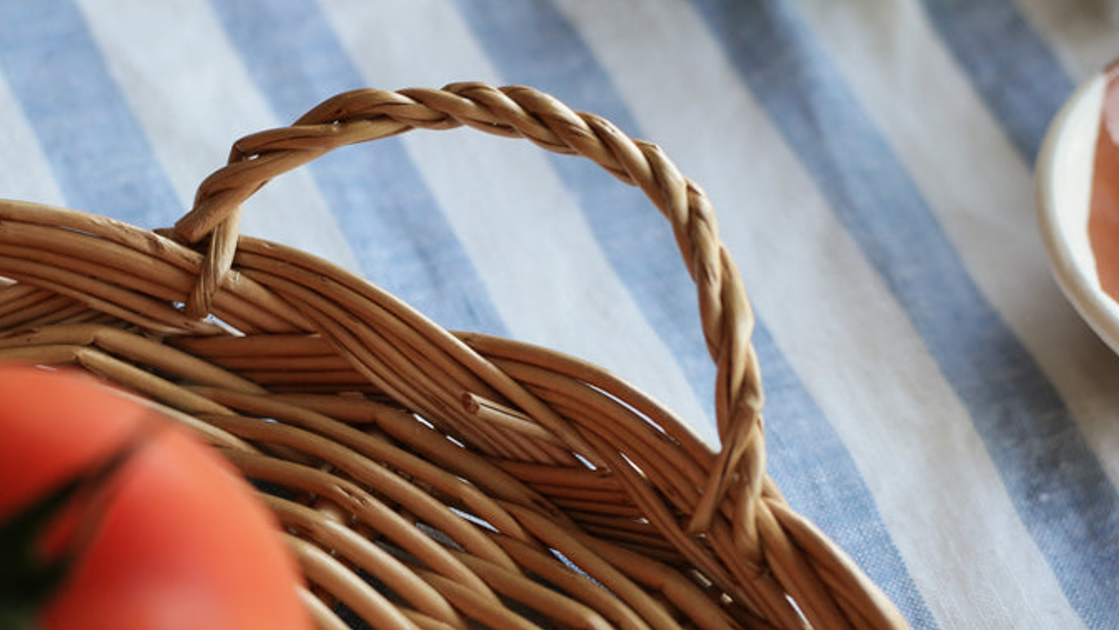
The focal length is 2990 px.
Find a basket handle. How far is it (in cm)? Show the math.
Location: (557, 139)
Endpoints: (242, 139), (753, 350)
Apparent size = √((753 - 242)² + (350 - 139)²) = 553 px
Real size ≈ 6.8 cm
Depth = focal length · real size / apparent size = 2990 · 6.8 / 553 = 36.8 cm
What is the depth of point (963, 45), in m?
0.512
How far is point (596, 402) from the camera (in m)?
0.383
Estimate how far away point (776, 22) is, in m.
0.513
